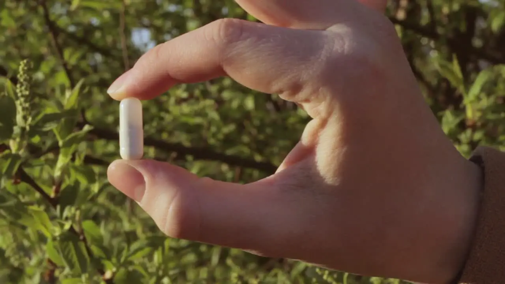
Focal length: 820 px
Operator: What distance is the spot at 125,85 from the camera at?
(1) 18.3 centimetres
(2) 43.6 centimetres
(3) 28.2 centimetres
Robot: 3
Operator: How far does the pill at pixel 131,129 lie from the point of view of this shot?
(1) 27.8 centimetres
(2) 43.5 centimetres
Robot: 1
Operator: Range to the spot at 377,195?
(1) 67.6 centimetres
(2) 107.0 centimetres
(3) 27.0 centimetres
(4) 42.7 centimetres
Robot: 3
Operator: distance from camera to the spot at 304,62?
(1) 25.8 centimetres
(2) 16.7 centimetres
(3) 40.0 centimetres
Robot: 1
